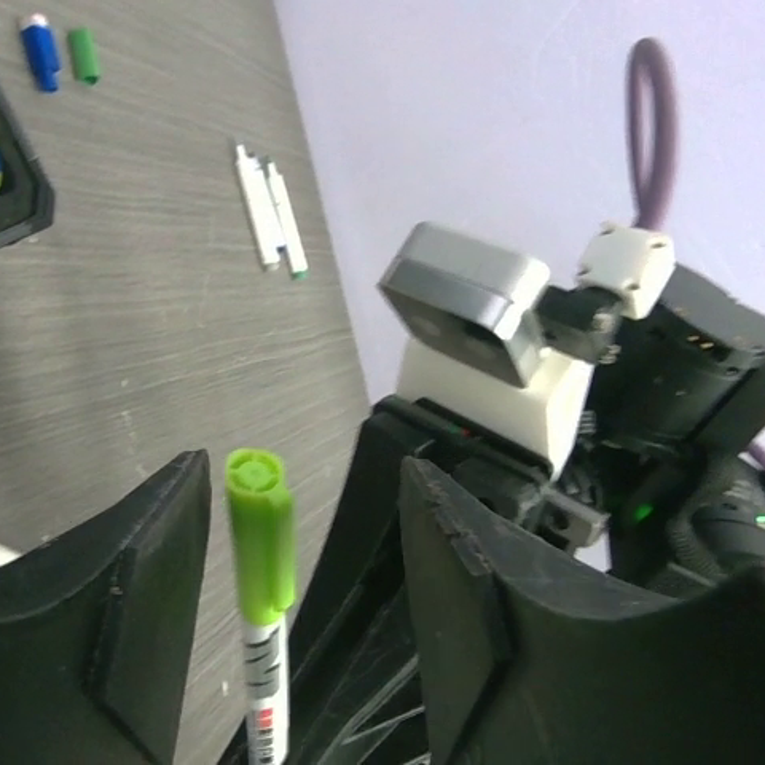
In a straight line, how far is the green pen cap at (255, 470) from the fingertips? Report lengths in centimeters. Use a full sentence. From the end effector fingertips to the green pen cap at (255, 470) it is 2.3 centimeters.
